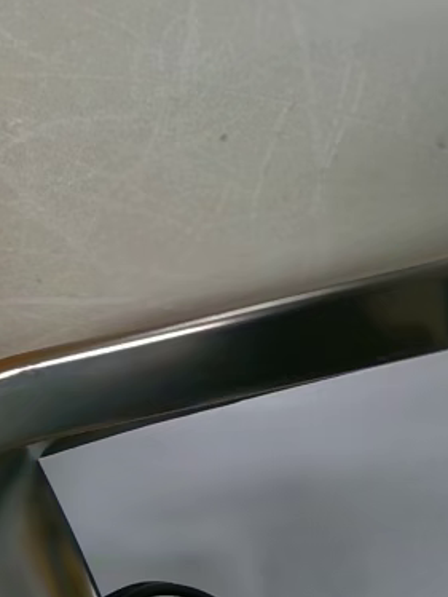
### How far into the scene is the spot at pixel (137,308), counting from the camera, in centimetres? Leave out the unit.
11.3

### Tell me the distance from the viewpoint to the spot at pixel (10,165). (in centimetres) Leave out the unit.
10.8

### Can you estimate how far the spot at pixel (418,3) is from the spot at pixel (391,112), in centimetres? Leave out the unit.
1.7

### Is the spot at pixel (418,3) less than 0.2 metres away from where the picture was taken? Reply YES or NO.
YES

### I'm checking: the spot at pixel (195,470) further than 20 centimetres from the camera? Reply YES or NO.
NO

